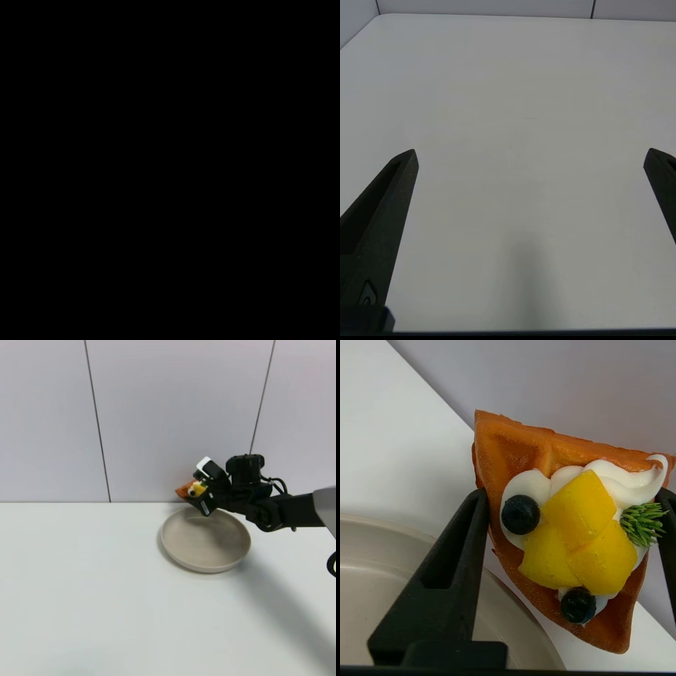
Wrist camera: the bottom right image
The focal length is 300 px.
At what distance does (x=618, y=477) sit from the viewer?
0.347ft

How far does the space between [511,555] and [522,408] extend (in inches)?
4.79

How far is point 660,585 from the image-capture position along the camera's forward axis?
20.1cm

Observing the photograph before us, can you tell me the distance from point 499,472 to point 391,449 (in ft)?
0.389

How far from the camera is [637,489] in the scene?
0.106 meters

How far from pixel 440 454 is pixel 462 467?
1.8 centimetres

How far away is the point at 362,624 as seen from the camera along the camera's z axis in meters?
0.142

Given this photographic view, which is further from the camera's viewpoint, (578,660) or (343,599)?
(578,660)

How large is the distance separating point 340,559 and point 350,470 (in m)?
0.067

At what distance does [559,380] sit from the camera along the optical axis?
181 millimetres

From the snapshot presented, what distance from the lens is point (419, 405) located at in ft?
0.798

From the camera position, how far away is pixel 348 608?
0.144m

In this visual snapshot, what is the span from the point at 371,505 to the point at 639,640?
0.620ft

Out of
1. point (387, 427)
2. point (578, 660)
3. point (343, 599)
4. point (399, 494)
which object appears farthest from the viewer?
point (387, 427)

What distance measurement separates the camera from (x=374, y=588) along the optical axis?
5.75 inches

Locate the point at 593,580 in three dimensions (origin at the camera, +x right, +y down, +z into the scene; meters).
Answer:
(0.029, 0.024, 0.099)

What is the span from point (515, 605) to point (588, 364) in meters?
0.135

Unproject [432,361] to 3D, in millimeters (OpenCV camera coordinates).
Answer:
(-58, -116, 245)

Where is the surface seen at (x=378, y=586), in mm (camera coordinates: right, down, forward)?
(-60, 36, 147)

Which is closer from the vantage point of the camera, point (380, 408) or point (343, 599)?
point (343, 599)

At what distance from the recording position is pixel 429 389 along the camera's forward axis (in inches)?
10.04

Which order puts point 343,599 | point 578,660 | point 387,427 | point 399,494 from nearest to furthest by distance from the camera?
point 343,599 < point 578,660 < point 399,494 < point 387,427

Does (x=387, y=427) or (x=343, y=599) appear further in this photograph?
(x=387, y=427)
